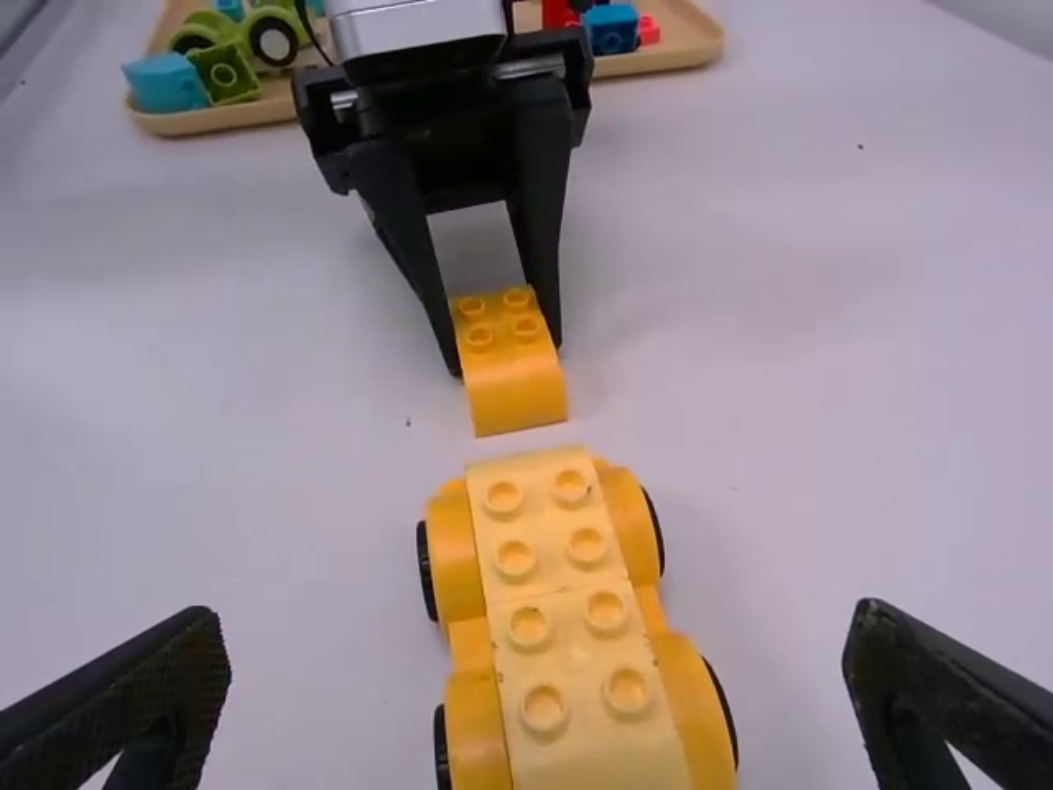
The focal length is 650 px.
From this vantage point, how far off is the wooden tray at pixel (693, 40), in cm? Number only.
43.7
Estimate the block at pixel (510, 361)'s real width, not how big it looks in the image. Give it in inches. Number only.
1.2
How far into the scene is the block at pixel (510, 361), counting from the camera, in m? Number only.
0.212
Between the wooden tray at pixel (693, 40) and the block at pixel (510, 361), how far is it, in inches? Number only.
13.6
